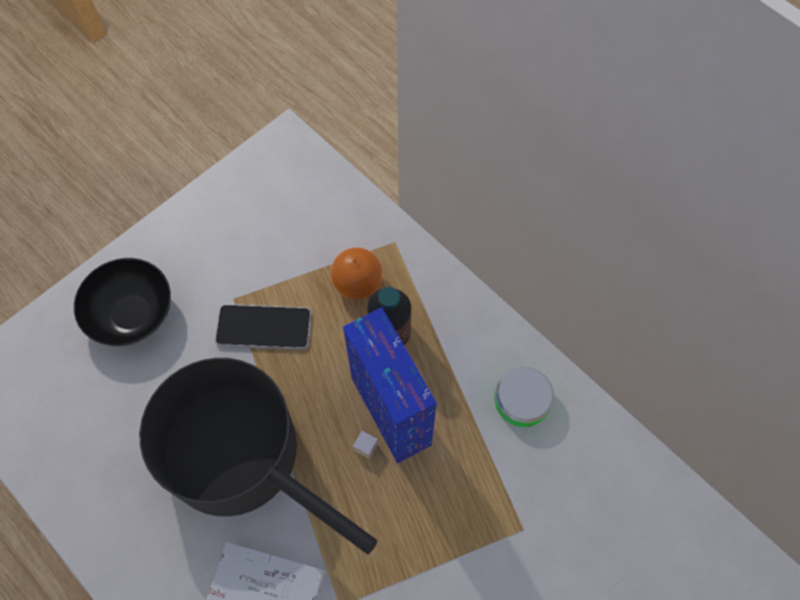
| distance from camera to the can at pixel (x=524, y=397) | 1.23m |
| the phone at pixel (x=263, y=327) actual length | 0.14m |
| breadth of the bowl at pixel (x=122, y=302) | 0.14m |
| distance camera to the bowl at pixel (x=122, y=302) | 1.33m |
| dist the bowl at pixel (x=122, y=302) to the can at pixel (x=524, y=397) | 0.64m |
